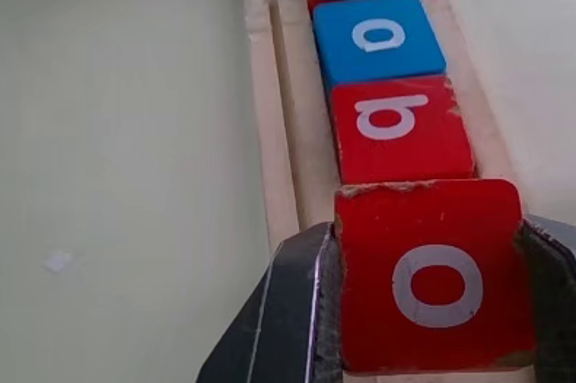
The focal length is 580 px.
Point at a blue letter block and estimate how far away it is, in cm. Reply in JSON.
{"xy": [376, 38], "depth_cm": 15.6}
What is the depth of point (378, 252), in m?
0.099
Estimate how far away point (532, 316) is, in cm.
9.3
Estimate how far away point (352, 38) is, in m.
0.156
